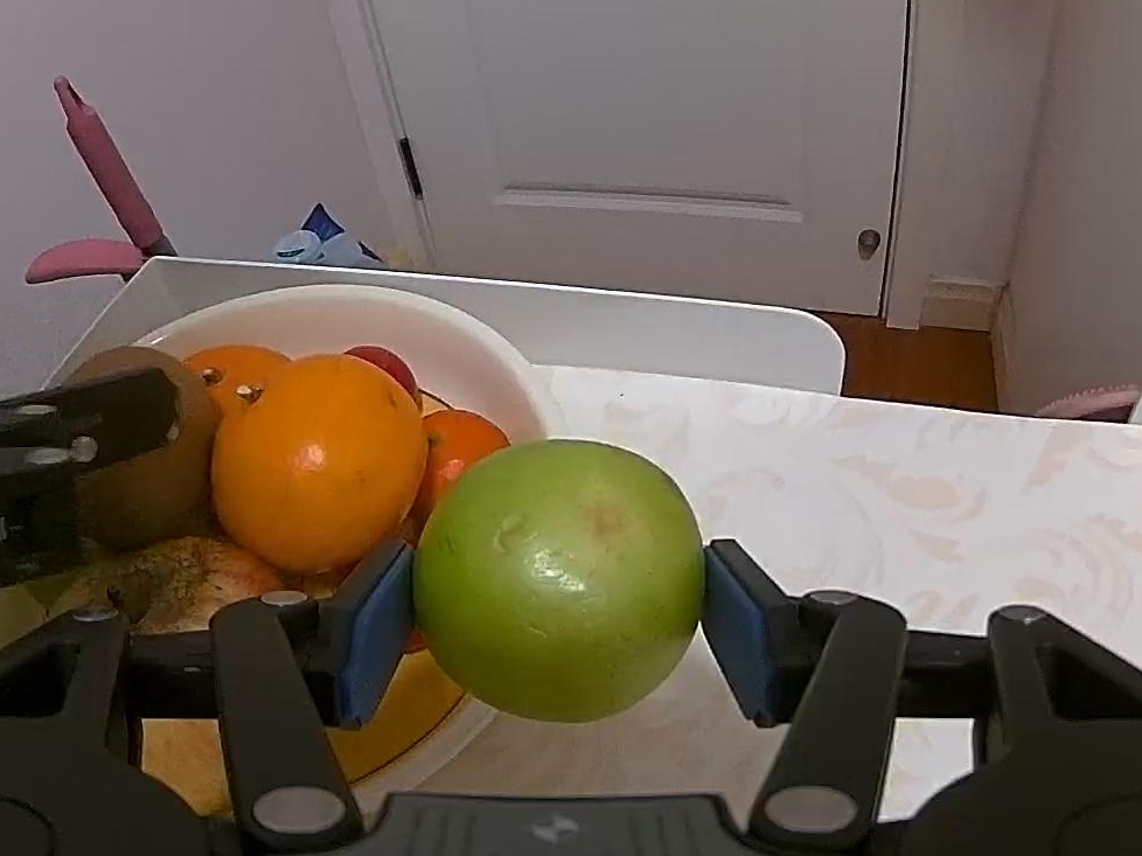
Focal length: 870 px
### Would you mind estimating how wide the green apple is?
~0.04 metres.

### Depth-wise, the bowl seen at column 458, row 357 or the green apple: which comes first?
The green apple.

